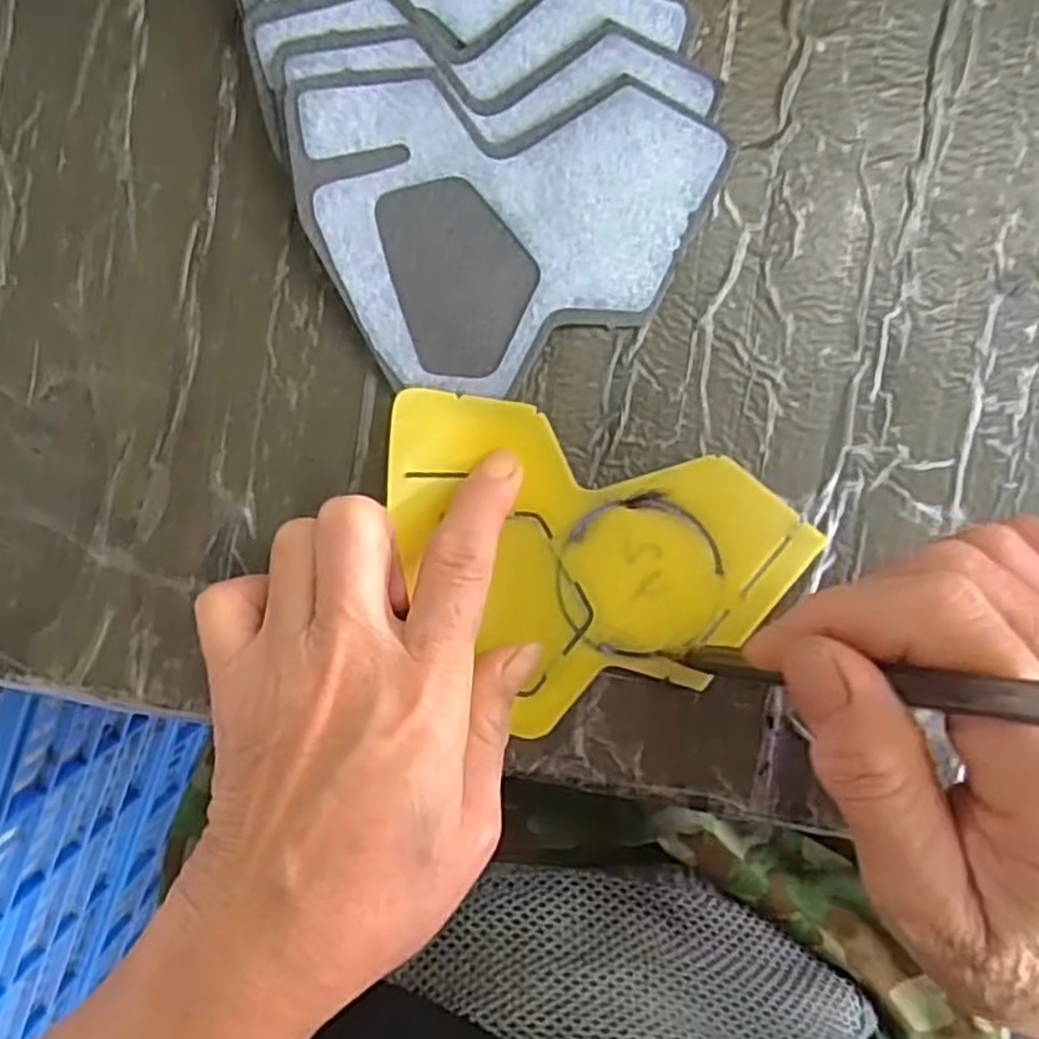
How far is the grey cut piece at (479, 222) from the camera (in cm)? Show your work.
Opposite edges: (290, 151), (728, 151)
Real size ≈ 13.1 cm
Apparent size = 728 - 290 = 438 px
Focal length ≈ 800 px
Depth = focal length × real size / apparent size = 800 × 13.1 / 438 = 23.9 cm
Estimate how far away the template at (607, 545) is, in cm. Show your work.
Opposite edges: (396, 548), (824, 548)
Real size ≈ 12.8 cm
Apparent size = 824 - 396 = 428 px
Depth = focal length × real size / apparent size = 800 × 12.8 / 428 = 23.9 cm
